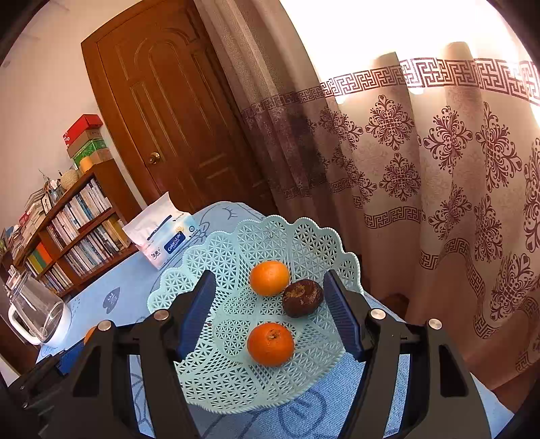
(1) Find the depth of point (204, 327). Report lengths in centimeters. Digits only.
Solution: 20.5
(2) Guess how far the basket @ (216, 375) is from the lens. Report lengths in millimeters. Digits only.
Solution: 144
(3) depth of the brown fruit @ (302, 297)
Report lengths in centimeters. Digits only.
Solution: 17.5
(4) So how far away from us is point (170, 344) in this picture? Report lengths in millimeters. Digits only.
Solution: 61
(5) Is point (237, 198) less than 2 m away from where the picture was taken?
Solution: Yes.
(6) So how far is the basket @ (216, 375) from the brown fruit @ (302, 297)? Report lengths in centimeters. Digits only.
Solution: 10.9
